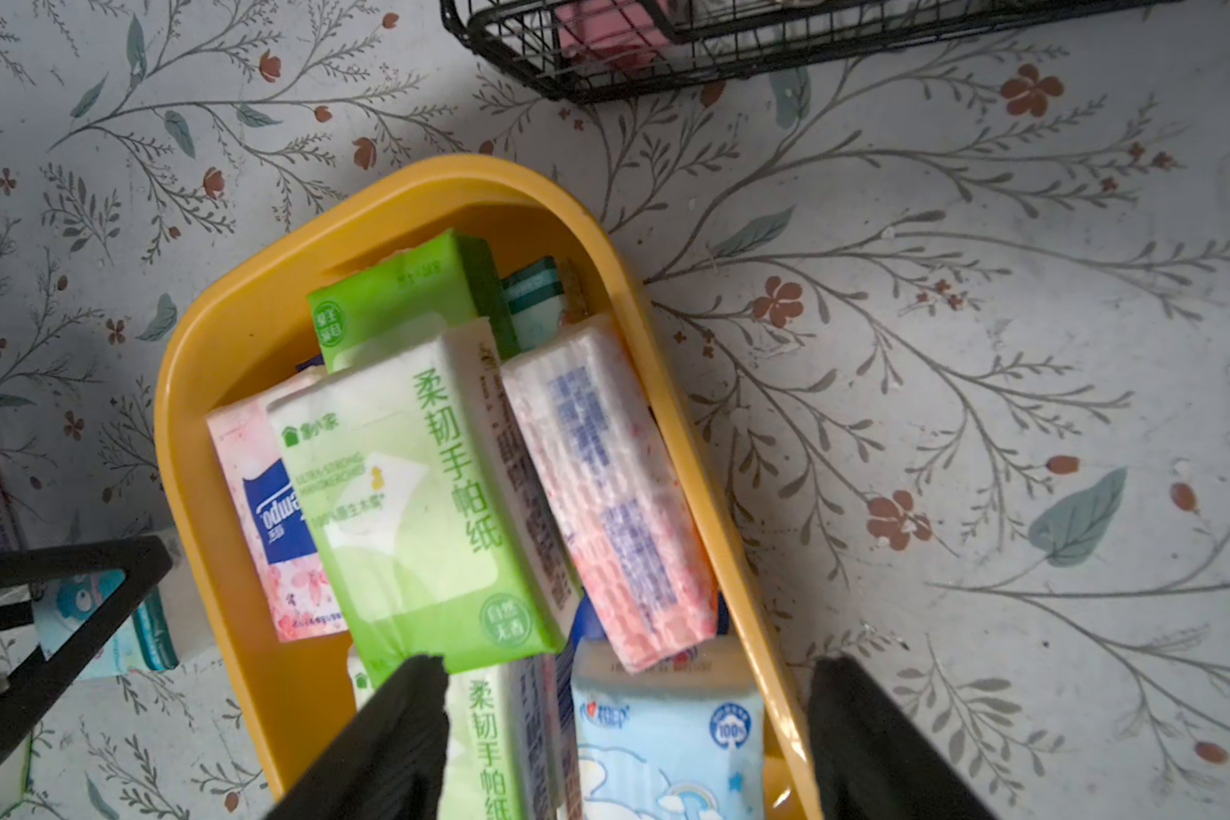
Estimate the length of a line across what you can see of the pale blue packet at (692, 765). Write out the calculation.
Actual size ≈ 5.0 cm
Edge pixels: (580, 769), (763, 763)
Size in the image = √((763 - 580)² + (769 - 763)²) = 183 px
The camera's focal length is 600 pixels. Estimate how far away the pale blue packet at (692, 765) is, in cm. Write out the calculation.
Depth = focal length × actual size / size in the image = 600 × 5.0 / 183 = 16.4 cm
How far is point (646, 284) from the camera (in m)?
0.217
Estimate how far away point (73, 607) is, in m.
0.234
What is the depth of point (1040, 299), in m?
0.183
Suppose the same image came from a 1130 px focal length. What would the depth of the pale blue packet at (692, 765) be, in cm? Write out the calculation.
Depth = focal length × actual size / size in the image = 1130 × 5.0 / 183 = 30.9 cm
